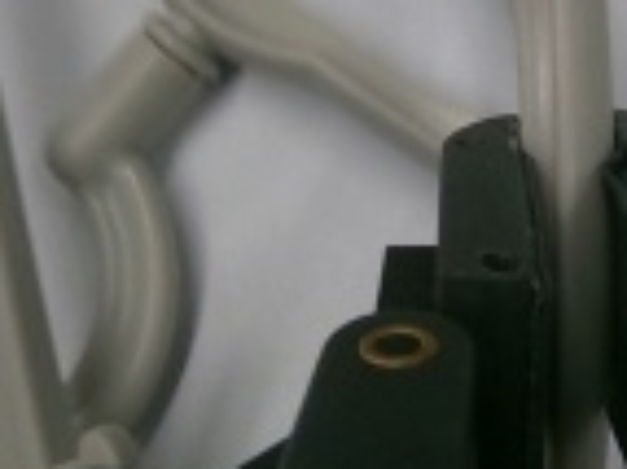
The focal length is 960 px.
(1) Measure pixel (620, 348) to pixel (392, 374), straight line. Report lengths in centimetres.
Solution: 2.7 centimetres
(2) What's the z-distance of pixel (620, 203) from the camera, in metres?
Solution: 0.086 metres
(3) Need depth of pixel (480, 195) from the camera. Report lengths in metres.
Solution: 0.087 metres
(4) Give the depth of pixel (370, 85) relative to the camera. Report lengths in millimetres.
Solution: 138 millimetres
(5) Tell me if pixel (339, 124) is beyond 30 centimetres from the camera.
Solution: no
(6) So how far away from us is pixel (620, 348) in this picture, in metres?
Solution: 0.085 metres
